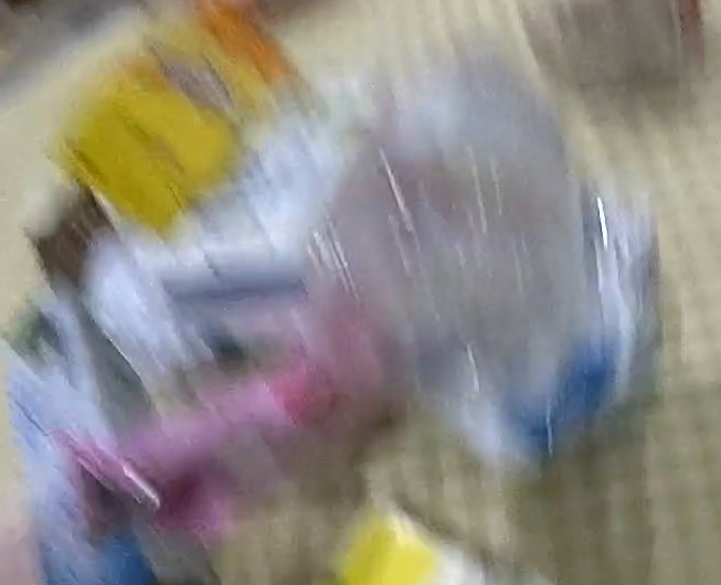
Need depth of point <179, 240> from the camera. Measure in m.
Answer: 0.231 m
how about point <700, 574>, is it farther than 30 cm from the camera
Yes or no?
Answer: no
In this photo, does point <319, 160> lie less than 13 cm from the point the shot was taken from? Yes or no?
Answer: no
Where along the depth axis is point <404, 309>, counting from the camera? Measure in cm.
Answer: 16.3 cm
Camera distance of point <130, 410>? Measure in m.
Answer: 0.246 m
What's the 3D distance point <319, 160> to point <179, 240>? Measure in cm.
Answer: 5.5 cm
